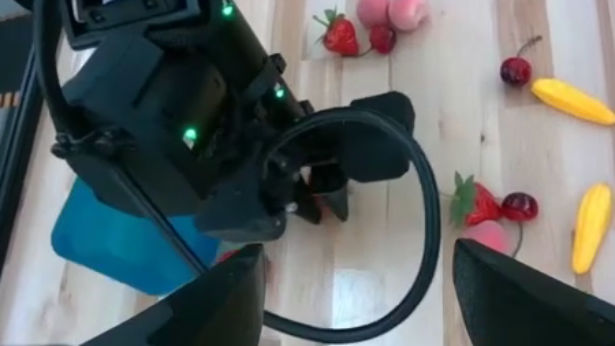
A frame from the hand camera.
Working up from the photo's lower edge, would the pink fruit at (410, 7) be met sooner than the cherry at (520, 205)? no
After a left-right flip of the image, is the cherry at (520, 205) to the right or left of the pink fruit at (410, 7)? left
If the wrist camera rolled 180 degrees about its lens axis, on which side of the pink fruit at (410, 7) would the cherry at (520, 205) appear, right or left? left
Moving your eyes downward from the top of the picture, which do you hit first: the pink fruit at (410, 7) or the strawberry at (473, 205)? the pink fruit
If you had to point to where the strawberry at (473, 205) isn't, would you point left or right of centre? left
